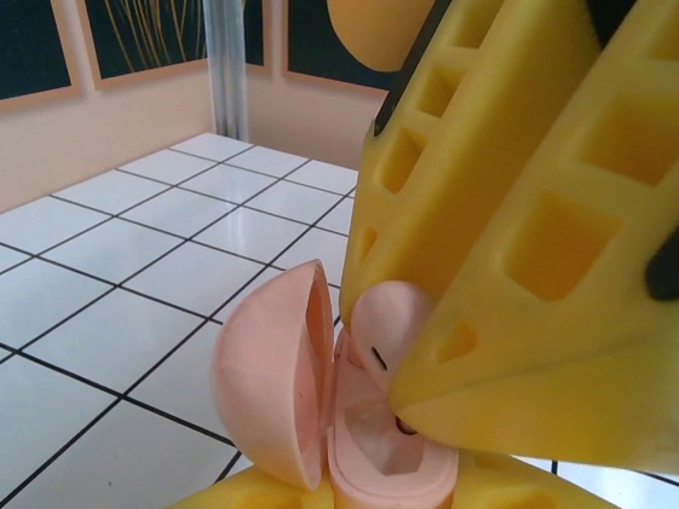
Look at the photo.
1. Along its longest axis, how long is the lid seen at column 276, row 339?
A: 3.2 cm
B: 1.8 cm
A
